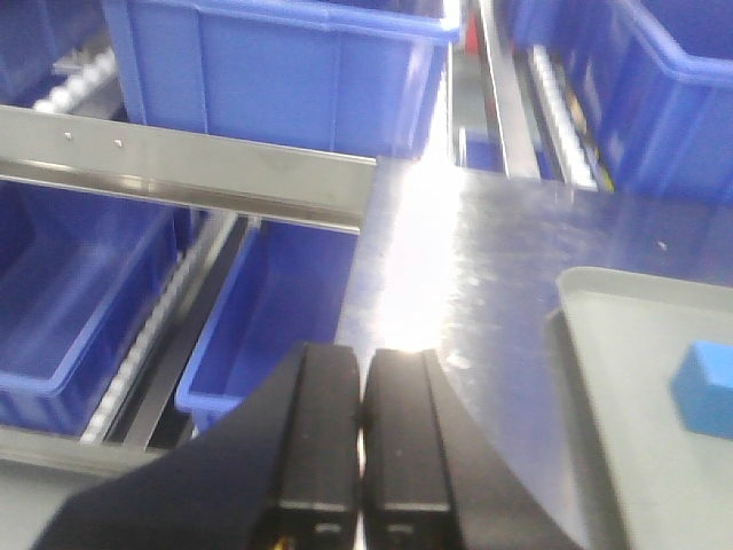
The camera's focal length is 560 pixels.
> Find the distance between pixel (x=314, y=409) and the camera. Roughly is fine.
about 10 cm
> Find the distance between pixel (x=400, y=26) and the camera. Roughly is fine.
about 50 cm
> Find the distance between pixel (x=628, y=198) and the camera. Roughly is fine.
about 55 cm
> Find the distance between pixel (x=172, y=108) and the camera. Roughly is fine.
about 60 cm
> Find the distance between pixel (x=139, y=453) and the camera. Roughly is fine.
about 94 cm
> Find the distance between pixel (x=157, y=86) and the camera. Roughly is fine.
about 58 cm
